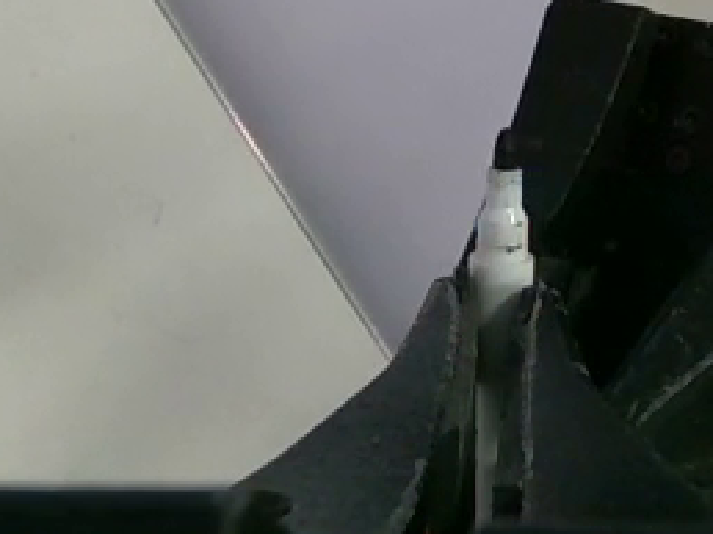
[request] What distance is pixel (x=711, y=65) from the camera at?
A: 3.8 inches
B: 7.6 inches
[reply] B: 7.6 inches
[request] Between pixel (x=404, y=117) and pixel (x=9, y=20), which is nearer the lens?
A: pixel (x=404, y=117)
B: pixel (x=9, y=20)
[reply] B: pixel (x=9, y=20)
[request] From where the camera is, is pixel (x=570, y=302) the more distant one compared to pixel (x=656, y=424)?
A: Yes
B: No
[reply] A: Yes
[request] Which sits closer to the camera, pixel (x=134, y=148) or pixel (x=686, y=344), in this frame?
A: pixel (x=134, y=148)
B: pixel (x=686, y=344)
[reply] B: pixel (x=686, y=344)
